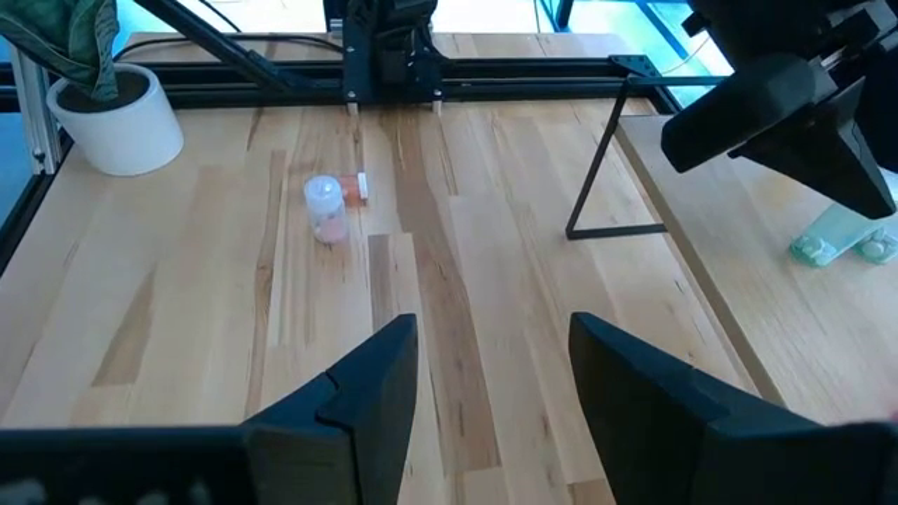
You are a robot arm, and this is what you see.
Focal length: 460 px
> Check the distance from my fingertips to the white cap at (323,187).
34.0 centimeters.
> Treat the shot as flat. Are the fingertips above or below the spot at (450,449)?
Above.
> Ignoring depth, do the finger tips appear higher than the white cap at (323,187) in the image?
No.
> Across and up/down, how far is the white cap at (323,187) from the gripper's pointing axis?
13.4 centimeters to the left, then 3.3 centimeters down.
